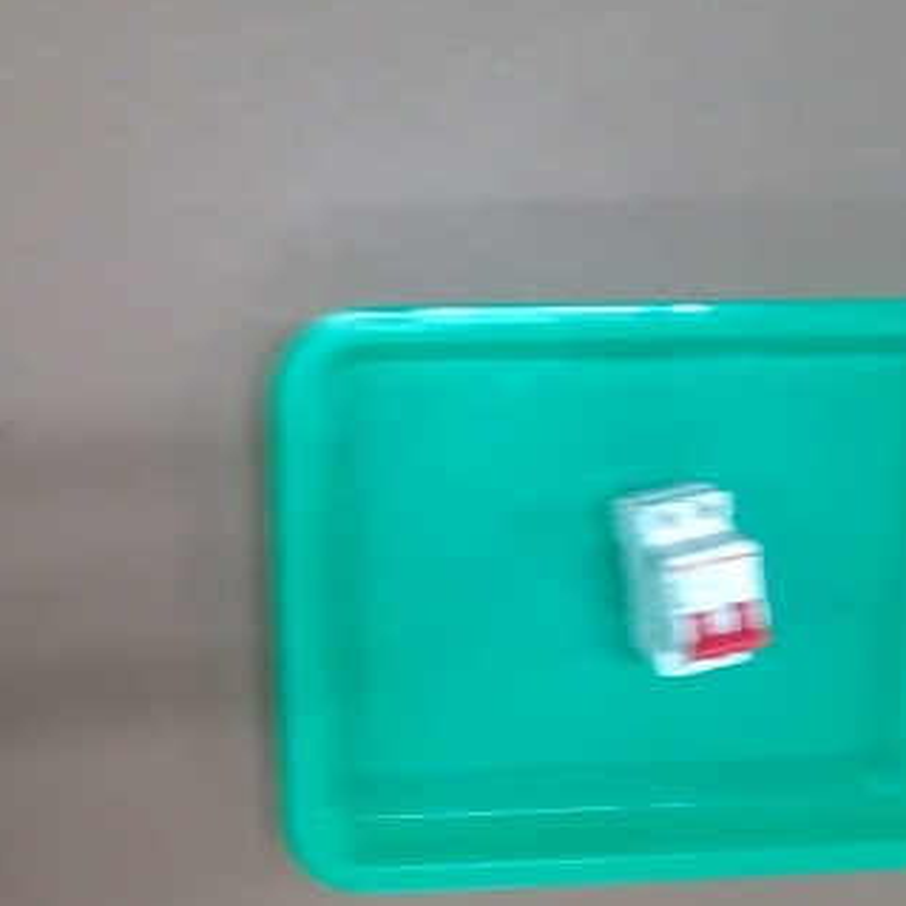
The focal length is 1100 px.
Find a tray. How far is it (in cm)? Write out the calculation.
Pixel: (475, 728)
Opposite edges: (660, 306), (671, 877)
Apparent size = √((671 − 660)² + (877 − 306)²) = 571 px
True size ≈ 26.2 cm
Depth = focal length × true size / apparent size = 1100 × 26.2 / 571 = 50.5 cm
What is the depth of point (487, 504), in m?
0.49
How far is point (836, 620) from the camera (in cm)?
51.3
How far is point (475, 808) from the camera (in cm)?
53.2
